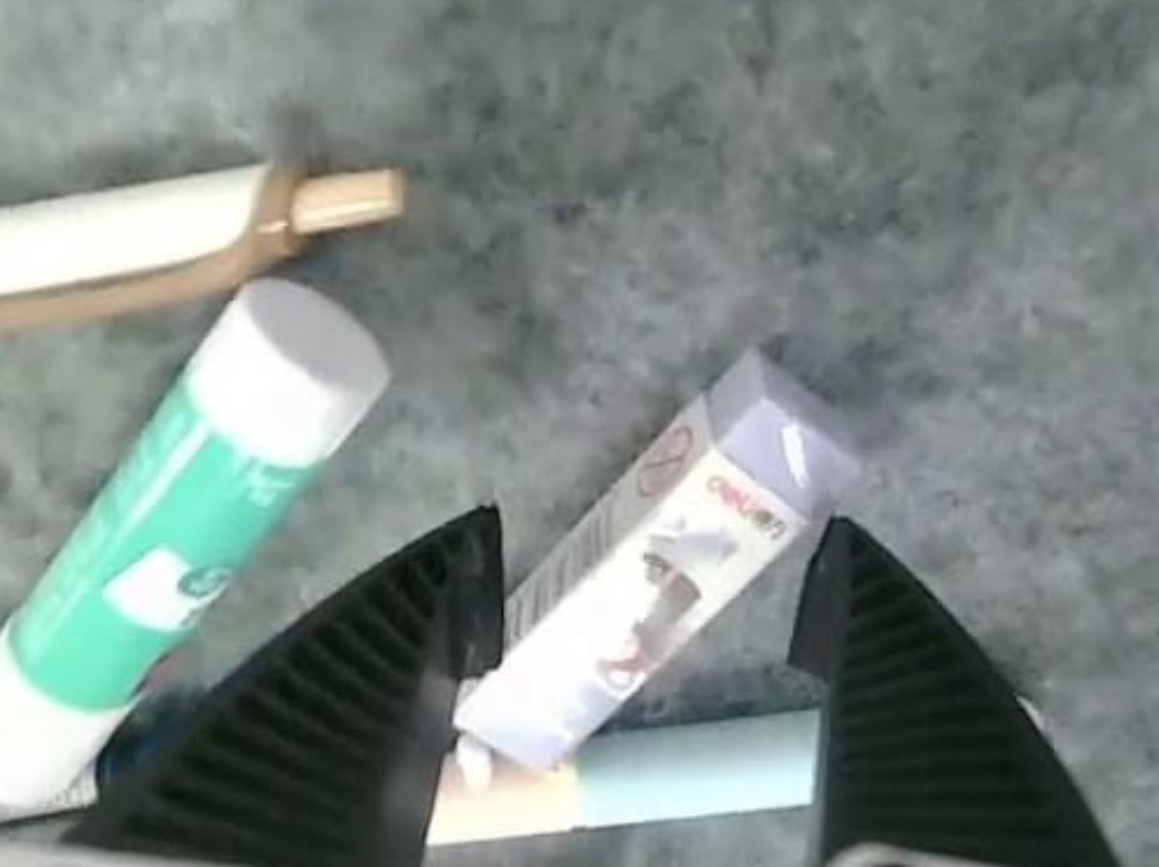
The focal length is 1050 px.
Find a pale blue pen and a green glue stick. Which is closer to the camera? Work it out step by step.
Pale blue pen: pixel (642, 777), depth ≈ 14.5 cm
Green glue stick: pixel (173, 516), depth ≈ 12.2 cm
Compare the depths: 12.2 < 14.5
Closer to the camera: green glue stick
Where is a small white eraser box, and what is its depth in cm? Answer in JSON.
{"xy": [661, 565], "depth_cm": 12.4}
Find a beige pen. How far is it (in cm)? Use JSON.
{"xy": [80, 248], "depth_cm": 12.0}
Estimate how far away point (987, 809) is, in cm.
8.5
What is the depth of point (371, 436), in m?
0.14
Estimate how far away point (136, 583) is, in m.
0.13
